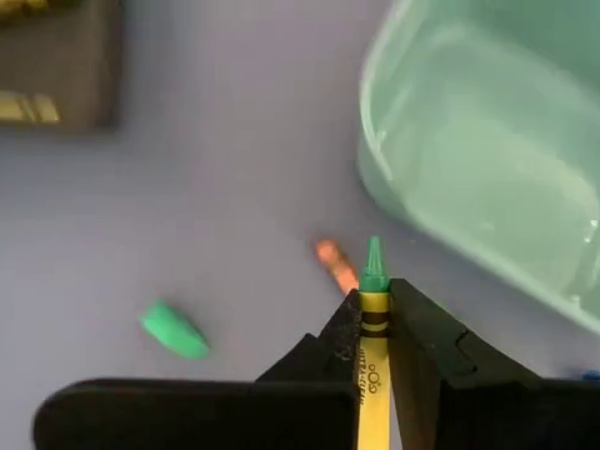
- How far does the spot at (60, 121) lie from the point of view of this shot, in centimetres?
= 14.6
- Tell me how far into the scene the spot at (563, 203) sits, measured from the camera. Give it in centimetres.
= 16.1
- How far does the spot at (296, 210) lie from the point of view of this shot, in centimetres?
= 15.7
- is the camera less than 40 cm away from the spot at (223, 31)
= Yes
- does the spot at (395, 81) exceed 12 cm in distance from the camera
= Yes
